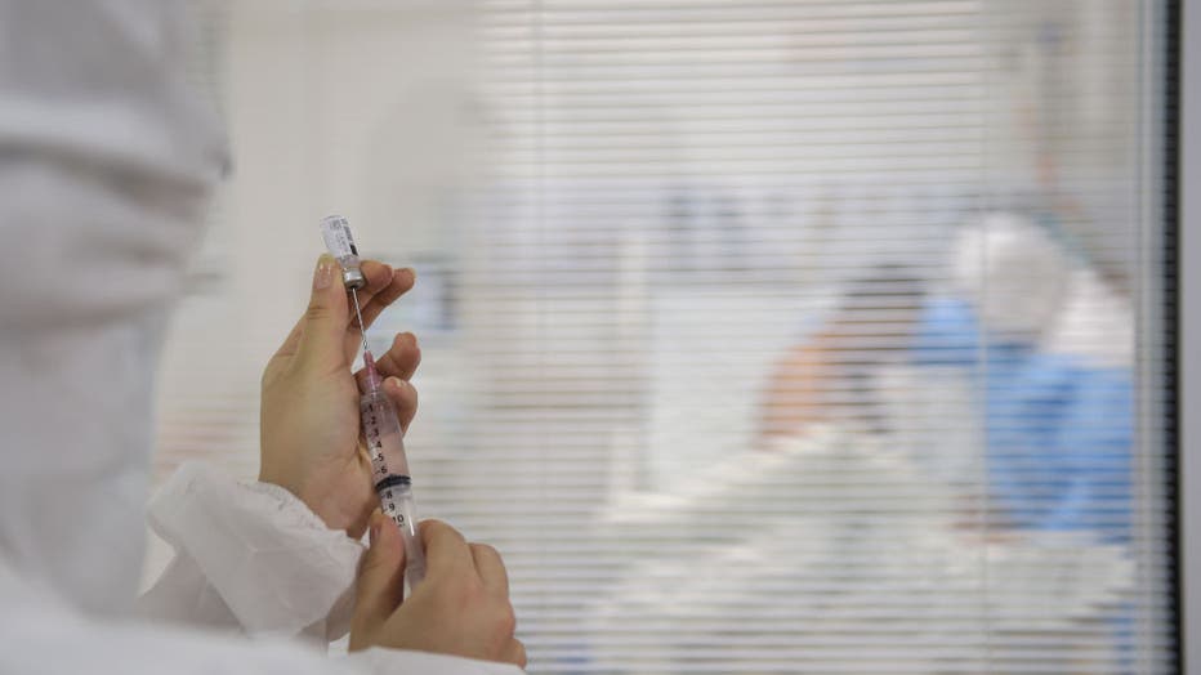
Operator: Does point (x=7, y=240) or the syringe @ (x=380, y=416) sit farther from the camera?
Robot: the syringe @ (x=380, y=416)
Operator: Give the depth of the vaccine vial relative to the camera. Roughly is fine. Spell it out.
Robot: five hundred seventy-three millimetres
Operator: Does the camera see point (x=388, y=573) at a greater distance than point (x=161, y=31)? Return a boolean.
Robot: true
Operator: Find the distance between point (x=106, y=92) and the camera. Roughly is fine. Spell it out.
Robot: three hundred thirty-five millimetres
